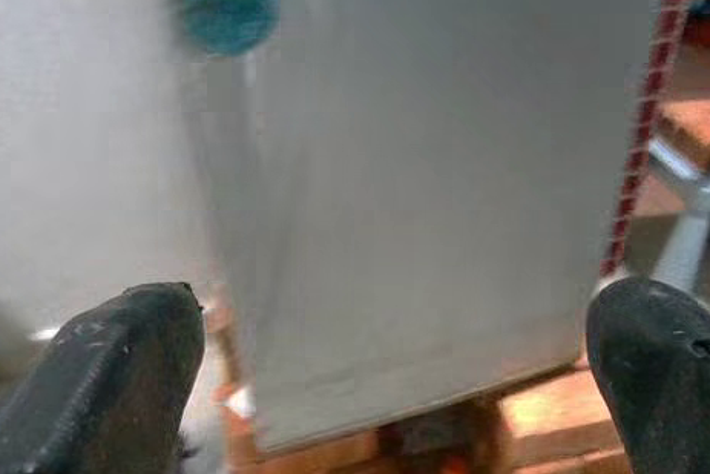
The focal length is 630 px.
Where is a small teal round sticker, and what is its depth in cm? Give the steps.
Position in the image: (229, 3)
Edges: (181, 9), (278, 9)
Size in pixels = 278 − 181 = 97 px
Actual size ≈ 7.1 cm
Depth = focal length × actual size / size in pixels = 630 × 7.1 / 97 = 46.1 cm
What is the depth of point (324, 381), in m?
0.725
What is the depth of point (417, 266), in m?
0.656
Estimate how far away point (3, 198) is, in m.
0.994
